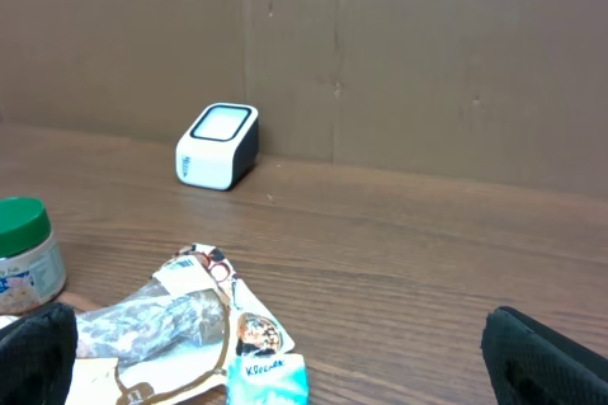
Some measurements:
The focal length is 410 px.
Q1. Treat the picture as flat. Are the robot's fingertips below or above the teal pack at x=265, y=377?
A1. Above.

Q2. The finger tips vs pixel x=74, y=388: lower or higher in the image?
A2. Higher.

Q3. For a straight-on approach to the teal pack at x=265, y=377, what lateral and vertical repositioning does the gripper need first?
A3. 16 mm left and 159 mm down.

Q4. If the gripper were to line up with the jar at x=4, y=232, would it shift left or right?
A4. Left.

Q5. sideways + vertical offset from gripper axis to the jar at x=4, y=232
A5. 229 mm left and 106 mm down.

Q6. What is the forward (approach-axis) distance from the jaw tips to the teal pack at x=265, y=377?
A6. About 116 mm.

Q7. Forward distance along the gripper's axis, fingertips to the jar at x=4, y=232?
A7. About 203 mm.

